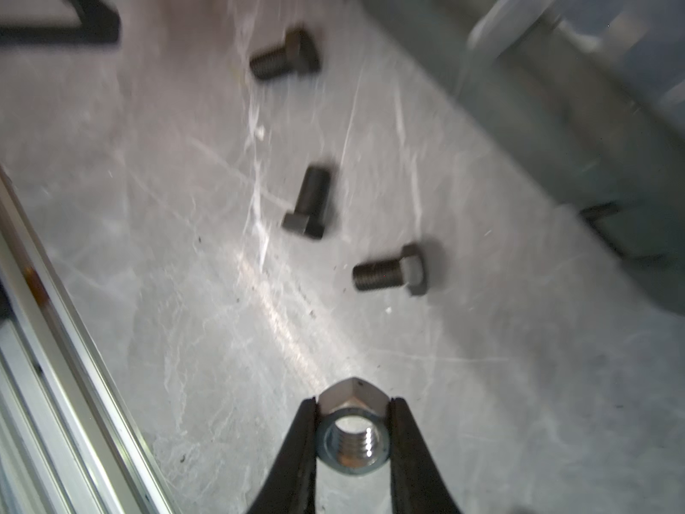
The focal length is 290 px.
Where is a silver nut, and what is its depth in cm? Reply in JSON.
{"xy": [352, 405], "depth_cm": 8.9}
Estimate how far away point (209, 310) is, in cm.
20.0
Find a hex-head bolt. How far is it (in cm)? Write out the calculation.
Pixel: (296, 56)
Endpoints: (251, 58), (316, 48)
Size in the image = √((316 − 251)² + (58 − 48)²) = 66 px
Real size ≈ 4.1 cm
Depth = focal length × real size ÷ size in the image = 290 × 4.1 ÷ 66 = 18.0 cm
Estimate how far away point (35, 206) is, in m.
0.235
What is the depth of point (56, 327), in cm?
24.1
